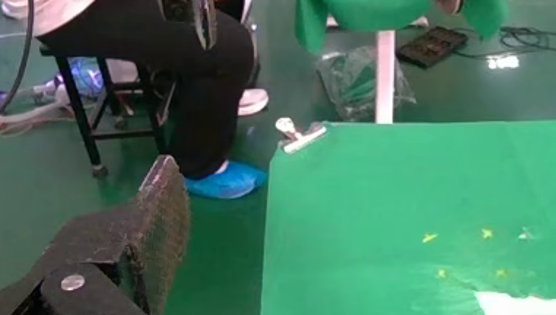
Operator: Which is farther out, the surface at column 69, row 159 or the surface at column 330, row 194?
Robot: surface at column 69, row 159
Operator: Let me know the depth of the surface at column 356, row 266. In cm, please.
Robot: 70.6
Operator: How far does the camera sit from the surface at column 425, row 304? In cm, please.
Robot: 65.4
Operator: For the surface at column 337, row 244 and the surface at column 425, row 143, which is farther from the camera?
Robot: surface at column 425, row 143
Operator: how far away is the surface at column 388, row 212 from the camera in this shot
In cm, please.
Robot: 77.3
